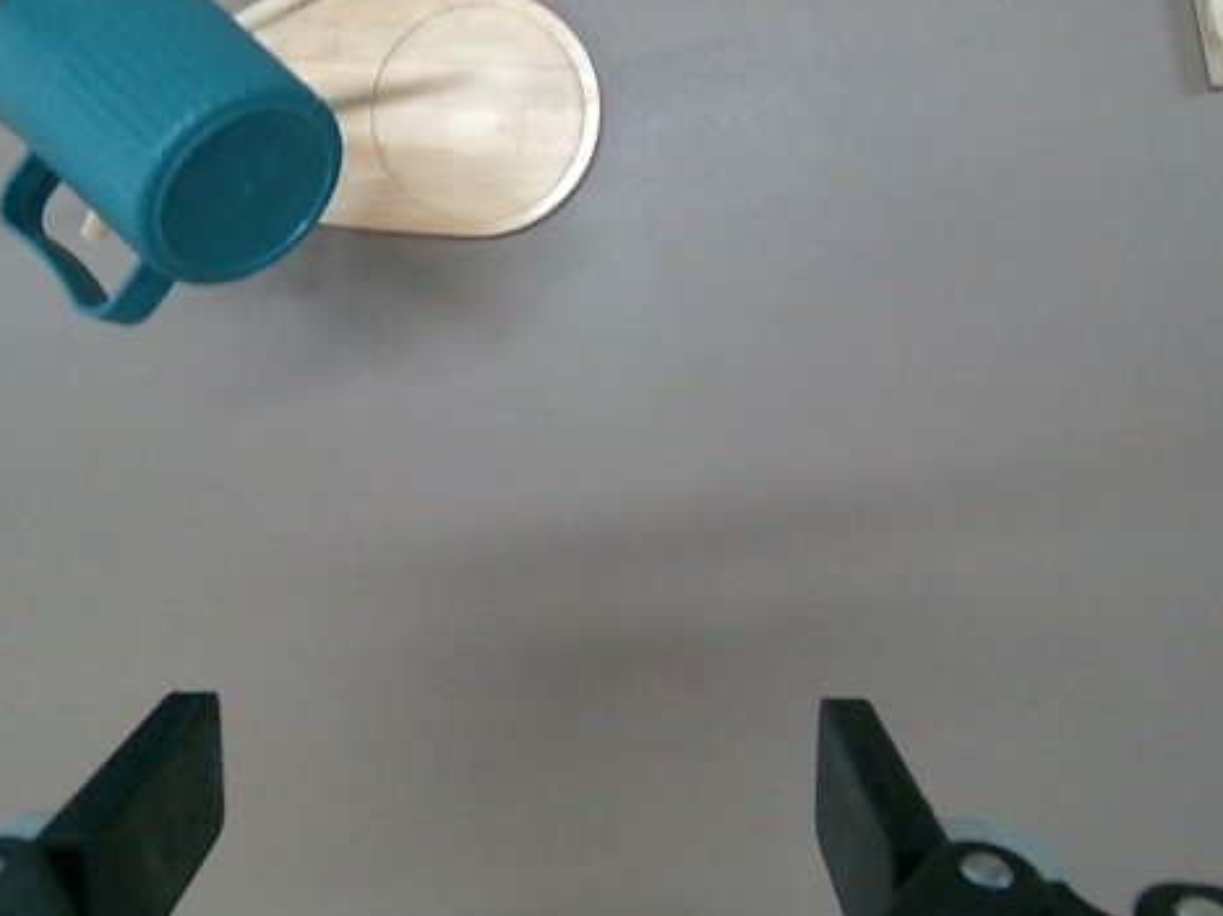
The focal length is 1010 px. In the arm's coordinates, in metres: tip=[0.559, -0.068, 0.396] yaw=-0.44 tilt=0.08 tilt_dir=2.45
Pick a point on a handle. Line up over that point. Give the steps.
Handle: at (142, 298)
Where the gripper would land: (624, 396)
Gap right in the picture ≈ -0.178 m
Gap up in the picture ≈ 0.063 m
Picture right, in the arm's axes = (cos(yaw), sin(yaw)) = (cos(-0.44), sin(-0.44)) = (0.905, -0.426)
Picture up, in the arm's axes = (-sin(yaw), cos(yaw)) = (0.426, 0.905)
Move = gap right × picture right + gap up × picture up = -0.178 × (0.905, -0.426) + 0.063 × (0.426, 0.905) = (-0.134, 0.133) m
Target = tip + move = (0.559, -0.068) + (-0.134, 0.133) = (0.425, 0.065) m
Distance to move = √((-0.134)² + 0.133²) = 0.189 m
Lined up to begin with (within 0.02 m)? 0.189 ≥ 0.02, so no
